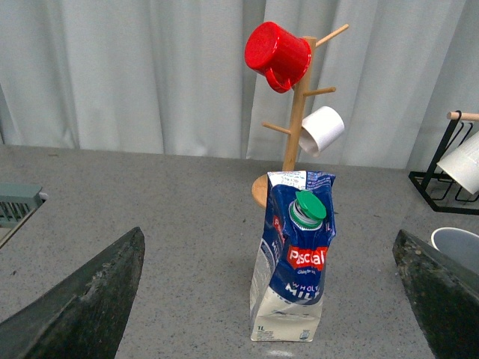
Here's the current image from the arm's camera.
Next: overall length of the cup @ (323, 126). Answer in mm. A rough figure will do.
94
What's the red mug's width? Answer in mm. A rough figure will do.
92
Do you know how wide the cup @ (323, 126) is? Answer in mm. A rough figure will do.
62
